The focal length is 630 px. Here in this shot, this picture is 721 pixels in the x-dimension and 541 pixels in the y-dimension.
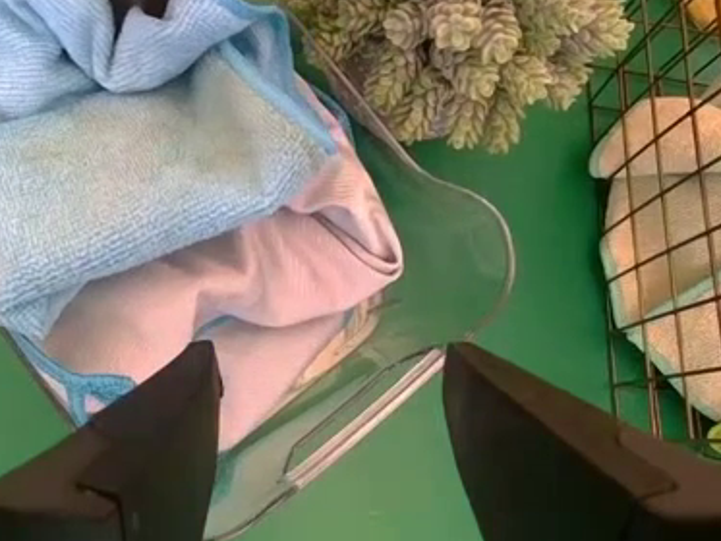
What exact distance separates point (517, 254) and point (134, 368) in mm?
232

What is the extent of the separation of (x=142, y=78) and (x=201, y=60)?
2.2 cm

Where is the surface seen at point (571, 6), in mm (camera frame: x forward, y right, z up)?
(263, 82, 105)

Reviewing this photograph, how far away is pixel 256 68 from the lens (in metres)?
0.22

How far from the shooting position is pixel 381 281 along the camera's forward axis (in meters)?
0.26

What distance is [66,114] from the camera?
0.20 meters

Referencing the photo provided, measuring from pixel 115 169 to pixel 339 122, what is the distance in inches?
4.07

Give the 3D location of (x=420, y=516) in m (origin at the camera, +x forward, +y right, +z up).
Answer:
(0.318, 0.029, -0.122)

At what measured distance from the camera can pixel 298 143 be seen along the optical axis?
0.20m

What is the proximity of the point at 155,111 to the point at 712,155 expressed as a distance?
0.26 m

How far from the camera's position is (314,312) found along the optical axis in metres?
0.27

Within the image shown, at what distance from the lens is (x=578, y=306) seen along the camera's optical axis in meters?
0.37

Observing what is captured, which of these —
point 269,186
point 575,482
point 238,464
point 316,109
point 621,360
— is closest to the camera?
point 575,482

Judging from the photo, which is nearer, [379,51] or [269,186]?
[269,186]

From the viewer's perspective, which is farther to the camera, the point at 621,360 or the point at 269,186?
the point at 621,360

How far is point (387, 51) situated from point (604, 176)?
0.17m

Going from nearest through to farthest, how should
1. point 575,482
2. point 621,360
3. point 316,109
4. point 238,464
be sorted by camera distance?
point 575,482 → point 316,109 → point 238,464 → point 621,360

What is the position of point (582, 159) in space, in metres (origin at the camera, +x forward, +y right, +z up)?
(0.399, 0.131, 0.067)

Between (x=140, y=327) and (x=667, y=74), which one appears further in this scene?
(x=667, y=74)

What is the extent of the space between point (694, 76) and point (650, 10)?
0.05 m

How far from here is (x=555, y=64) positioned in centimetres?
29.3

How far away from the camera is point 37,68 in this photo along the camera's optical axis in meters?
0.19

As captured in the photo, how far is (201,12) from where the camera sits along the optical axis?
0.20 m
